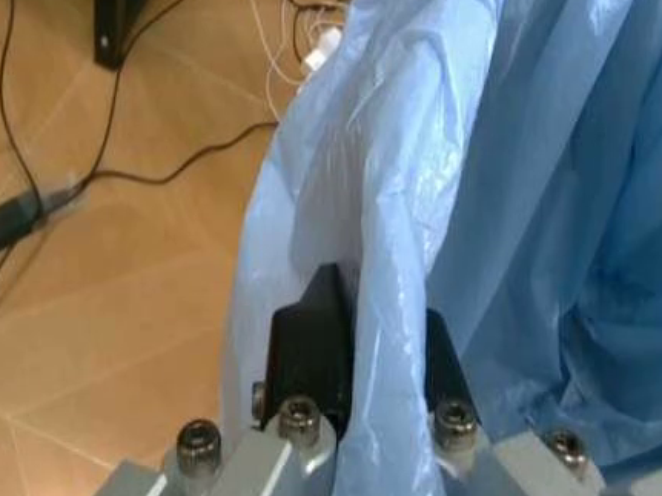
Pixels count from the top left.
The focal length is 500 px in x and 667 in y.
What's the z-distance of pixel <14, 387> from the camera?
about 768 millimetres

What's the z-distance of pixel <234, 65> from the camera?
about 1312 millimetres

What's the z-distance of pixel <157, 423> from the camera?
about 829 millimetres

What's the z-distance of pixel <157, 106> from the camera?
about 1148 millimetres

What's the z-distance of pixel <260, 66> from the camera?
about 1348 millimetres

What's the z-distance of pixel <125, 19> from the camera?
about 1187 millimetres

